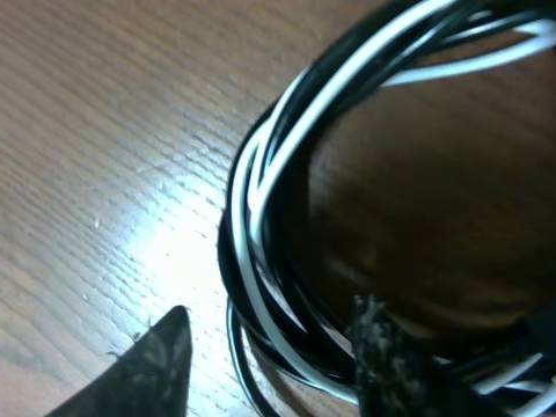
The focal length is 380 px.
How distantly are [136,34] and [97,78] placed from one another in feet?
0.06

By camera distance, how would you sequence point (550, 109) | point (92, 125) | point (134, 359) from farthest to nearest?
point (92, 125) → point (550, 109) → point (134, 359)

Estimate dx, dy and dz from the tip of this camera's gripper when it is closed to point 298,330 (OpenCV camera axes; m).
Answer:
(0.010, 0.000, 0.011)

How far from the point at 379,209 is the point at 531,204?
3.8 cm

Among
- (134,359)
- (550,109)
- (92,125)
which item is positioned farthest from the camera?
(92,125)

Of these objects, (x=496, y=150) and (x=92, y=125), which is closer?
(x=496, y=150)

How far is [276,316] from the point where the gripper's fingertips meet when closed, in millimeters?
11

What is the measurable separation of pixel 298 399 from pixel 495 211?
8.4 centimetres

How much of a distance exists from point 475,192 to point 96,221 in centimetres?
11.9

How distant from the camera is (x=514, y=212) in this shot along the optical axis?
10.1cm

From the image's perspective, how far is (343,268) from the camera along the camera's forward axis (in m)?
0.11

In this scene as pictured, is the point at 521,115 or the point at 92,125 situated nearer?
the point at 521,115

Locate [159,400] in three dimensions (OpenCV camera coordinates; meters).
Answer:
(-0.024, 0.038, 0.074)

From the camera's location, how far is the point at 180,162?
11.7cm

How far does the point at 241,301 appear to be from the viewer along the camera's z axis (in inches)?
4.06

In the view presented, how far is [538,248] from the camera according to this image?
10.1 cm

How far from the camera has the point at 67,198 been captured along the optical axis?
128 mm

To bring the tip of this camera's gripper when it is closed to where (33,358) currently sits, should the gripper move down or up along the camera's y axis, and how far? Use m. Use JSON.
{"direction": "down", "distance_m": 0.026}

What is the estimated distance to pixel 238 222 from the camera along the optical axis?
99 millimetres

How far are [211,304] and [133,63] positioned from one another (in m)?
0.08

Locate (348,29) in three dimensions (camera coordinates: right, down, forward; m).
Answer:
(0.018, -0.047, 0.099)

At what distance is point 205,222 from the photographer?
0.12m

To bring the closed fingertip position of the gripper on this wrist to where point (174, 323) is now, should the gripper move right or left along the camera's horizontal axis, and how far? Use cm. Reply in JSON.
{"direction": "left", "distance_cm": 1.9}

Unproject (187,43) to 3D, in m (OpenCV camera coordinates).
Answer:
(-0.027, -0.048, 0.108)

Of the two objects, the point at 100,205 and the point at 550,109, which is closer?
the point at 550,109

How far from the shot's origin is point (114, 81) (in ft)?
0.38
